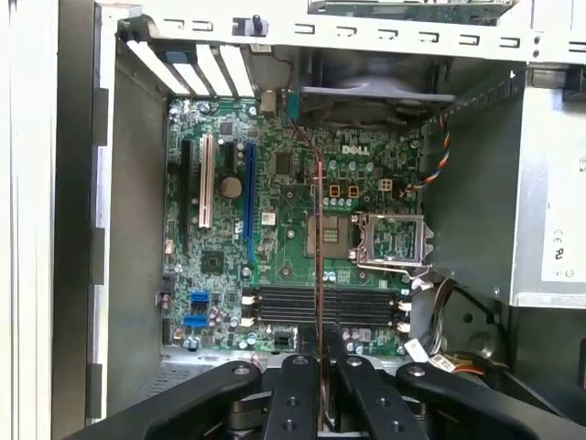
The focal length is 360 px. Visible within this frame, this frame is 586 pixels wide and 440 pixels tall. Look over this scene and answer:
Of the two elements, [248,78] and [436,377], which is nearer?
[436,377]

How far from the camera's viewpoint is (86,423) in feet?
0.672

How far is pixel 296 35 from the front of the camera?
18.9 centimetres

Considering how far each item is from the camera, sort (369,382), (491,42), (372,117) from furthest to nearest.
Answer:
(372,117), (491,42), (369,382)

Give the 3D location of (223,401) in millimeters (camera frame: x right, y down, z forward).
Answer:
(-20, 50, 102)

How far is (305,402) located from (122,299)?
0.225 m

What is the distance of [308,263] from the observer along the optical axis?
35.5cm

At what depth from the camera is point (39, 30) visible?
0.351 meters

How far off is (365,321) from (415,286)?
60mm

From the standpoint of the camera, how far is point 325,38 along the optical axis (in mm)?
190

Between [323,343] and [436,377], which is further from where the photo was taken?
[323,343]

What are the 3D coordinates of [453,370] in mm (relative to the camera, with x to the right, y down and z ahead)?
(146, 134, 328)

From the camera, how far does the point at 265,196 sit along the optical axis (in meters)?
0.352

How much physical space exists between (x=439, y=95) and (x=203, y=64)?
0.165 meters

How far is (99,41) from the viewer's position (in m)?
0.192

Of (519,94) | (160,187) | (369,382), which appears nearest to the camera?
(369,382)

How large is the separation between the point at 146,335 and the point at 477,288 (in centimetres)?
27.4

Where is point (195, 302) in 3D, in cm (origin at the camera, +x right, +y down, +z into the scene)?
(-9.4, 7.5, 34.8)

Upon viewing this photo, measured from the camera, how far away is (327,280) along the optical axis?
0.356m

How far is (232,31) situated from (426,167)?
237 millimetres

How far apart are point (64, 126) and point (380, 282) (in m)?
0.288

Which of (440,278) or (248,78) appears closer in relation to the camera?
(248,78)

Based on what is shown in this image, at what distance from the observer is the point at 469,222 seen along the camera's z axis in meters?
0.267
